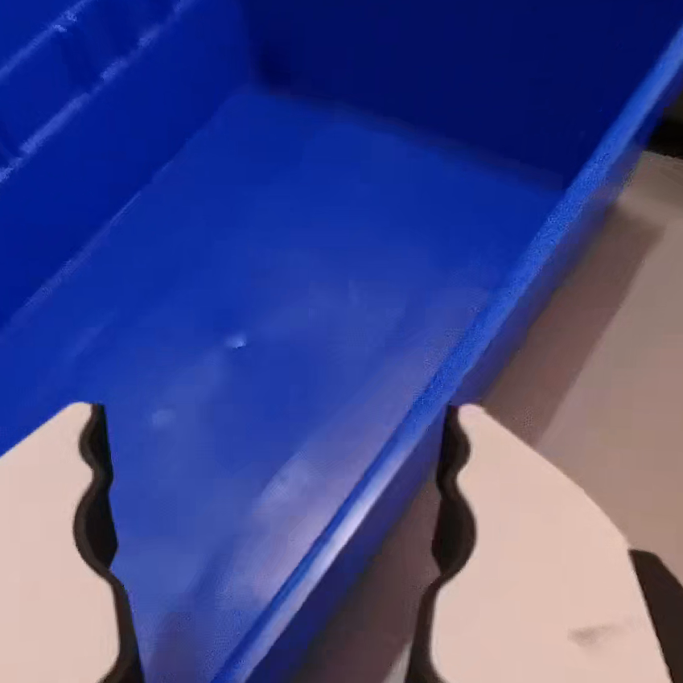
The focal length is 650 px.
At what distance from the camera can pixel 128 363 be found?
0.832ft

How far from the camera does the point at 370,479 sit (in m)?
0.114

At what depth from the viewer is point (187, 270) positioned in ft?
0.913

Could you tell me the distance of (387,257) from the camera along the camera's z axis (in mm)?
274

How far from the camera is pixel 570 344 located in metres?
0.247

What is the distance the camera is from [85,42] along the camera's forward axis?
266 mm

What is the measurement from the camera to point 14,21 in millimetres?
242

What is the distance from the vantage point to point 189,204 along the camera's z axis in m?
0.301

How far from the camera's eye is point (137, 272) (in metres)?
0.281
